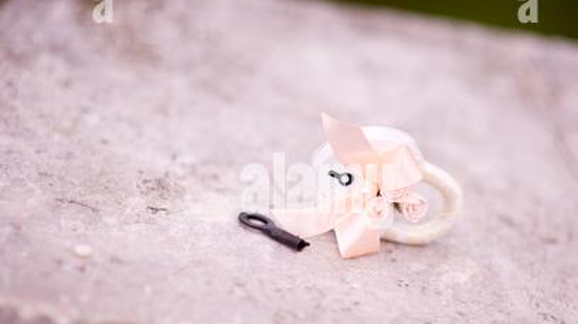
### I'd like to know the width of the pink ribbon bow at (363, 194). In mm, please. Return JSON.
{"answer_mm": 60}

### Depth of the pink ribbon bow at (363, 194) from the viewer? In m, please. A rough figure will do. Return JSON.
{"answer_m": 0.40}

